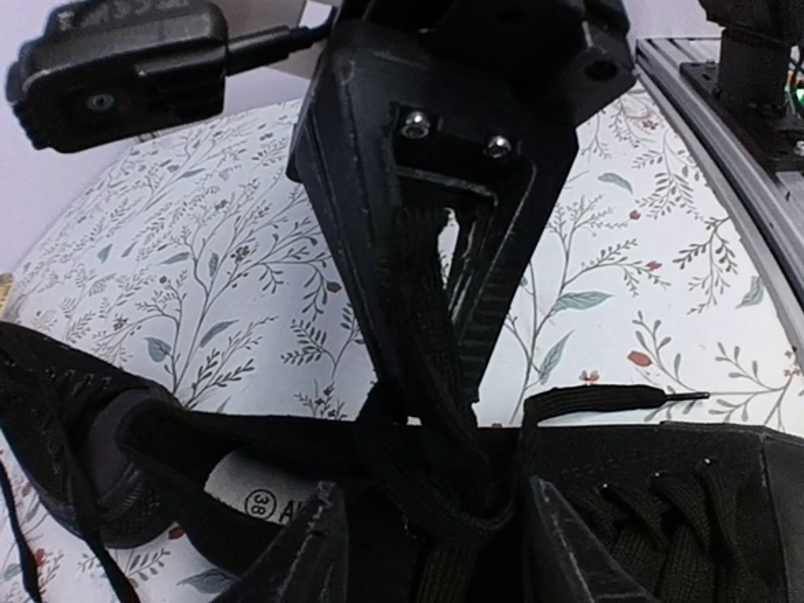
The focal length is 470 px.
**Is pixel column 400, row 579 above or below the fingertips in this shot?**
below

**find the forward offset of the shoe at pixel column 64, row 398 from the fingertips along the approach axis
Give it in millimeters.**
65

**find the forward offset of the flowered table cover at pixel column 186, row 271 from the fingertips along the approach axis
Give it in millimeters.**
216

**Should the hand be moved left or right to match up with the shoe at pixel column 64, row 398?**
left

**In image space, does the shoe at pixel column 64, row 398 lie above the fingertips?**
yes

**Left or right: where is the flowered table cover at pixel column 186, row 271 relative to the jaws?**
left

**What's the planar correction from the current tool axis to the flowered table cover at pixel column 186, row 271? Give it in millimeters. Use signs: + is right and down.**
(-183, 49)

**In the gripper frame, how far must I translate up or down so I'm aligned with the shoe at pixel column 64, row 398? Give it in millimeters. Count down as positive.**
44

